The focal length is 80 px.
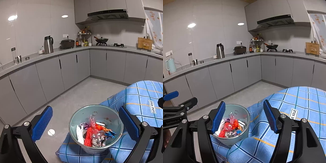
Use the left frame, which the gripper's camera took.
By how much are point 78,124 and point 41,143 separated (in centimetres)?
71.8

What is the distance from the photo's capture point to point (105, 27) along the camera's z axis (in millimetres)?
1784

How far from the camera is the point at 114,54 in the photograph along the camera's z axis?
1.46 m

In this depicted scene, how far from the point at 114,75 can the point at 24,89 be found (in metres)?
1.64

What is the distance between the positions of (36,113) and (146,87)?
138.3cm

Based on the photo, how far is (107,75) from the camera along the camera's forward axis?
1772mm

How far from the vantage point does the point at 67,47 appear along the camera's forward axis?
5.157 ft

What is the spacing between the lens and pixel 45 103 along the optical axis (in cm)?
119.6

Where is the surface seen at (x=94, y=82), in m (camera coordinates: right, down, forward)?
(0.280, 0.022, 1.844)

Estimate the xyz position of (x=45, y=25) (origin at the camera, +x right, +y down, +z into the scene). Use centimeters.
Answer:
(-75.9, -117.3, 131.8)

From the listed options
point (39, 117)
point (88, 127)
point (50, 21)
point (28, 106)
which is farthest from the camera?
point (50, 21)

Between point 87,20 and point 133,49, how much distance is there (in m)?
1.33

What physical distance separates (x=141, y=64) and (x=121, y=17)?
1221 millimetres

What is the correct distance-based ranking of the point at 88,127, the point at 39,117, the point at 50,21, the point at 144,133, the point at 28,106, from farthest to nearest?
the point at 50,21
the point at 28,106
the point at 88,127
the point at 39,117
the point at 144,133

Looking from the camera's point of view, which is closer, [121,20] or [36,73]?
[36,73]

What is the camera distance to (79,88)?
5.517 ft

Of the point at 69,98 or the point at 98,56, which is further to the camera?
the point at 98,56

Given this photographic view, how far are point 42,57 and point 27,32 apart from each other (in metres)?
0.78

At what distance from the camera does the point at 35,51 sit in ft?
4.47

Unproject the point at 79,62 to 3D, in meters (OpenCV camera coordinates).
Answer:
(-0.045, -0.378, 1.611)

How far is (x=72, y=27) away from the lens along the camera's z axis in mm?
1870

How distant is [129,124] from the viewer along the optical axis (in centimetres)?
7.3

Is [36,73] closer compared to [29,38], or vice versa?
[36,73]
